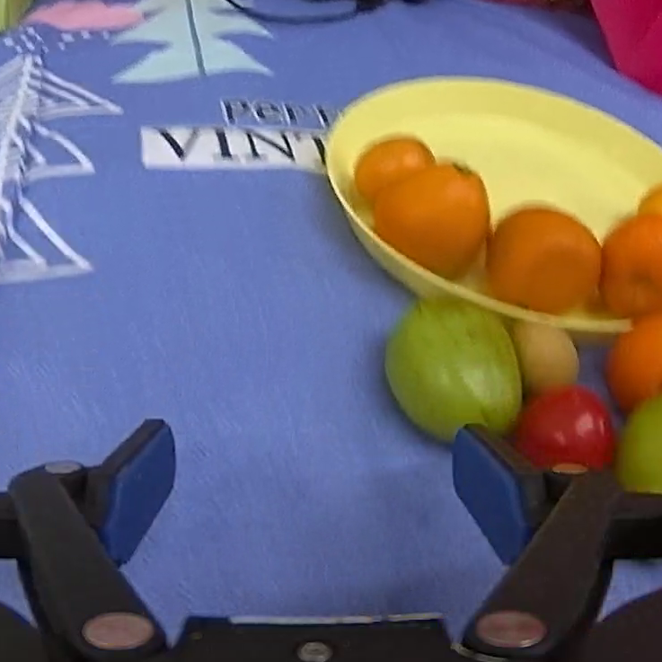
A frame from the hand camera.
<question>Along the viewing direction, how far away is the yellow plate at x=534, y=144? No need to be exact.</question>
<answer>approximately 0.34 metres</answer>
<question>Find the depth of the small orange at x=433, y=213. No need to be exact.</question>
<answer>approximately 0.23 metres</answer>
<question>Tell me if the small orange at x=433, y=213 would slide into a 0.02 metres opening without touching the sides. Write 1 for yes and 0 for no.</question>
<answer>0</answer>
